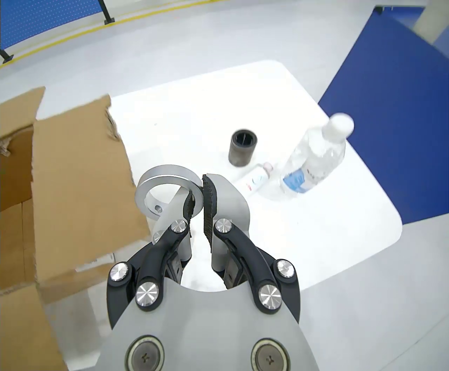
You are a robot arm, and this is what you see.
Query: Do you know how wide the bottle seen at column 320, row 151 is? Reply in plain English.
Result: To grasp the bottle seen at column 320, row 151, the gripper must open about 6.5 centimetres.
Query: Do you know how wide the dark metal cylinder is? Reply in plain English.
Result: To grasp the dark metal cylinder, the gripper must open about 4.7 centimetres.
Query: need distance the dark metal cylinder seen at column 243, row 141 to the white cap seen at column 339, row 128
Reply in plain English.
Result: The direct distance between the dark metal cylinder seen at column 243, row 141 and the white cap seen at column 339, row 128 works out to 17.4 centimetres.
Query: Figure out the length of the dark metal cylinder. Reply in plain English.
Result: At full length, the dark metal cylinder measures close to 8.1 centimetres.
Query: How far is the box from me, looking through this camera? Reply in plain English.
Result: The box has a depth from the camera of 19.4 centimetres.
